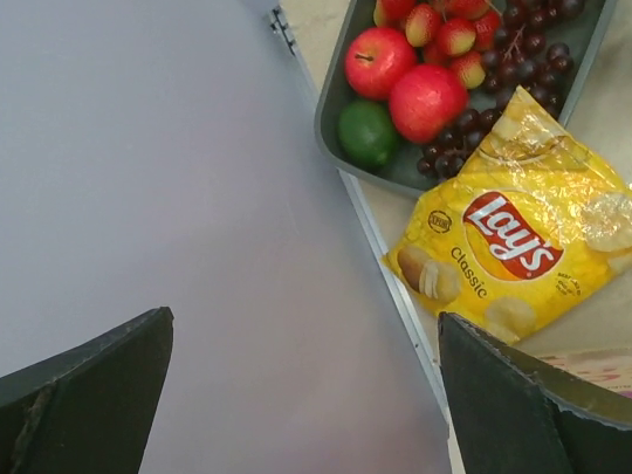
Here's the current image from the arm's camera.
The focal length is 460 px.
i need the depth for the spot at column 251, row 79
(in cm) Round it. 52 cm
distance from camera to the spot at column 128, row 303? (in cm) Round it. 24 cm
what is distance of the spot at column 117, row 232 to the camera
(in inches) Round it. 10 in
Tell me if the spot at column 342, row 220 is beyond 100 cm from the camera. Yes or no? No
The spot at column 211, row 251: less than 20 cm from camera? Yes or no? No
